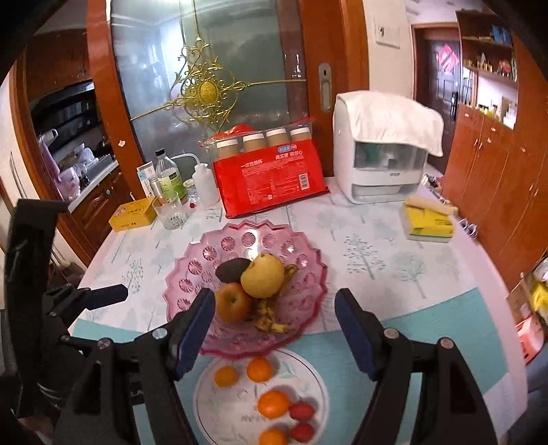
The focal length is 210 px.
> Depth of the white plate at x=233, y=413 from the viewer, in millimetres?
About 222 mm.
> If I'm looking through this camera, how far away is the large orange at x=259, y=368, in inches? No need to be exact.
About 10 in.
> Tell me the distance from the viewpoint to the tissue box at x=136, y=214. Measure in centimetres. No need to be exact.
About 56 cm.
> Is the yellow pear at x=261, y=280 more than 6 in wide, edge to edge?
Nope.
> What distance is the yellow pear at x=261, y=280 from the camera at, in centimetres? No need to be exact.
About 30 cm.
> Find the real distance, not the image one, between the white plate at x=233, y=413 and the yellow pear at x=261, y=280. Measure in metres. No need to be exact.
About 0.22 m.
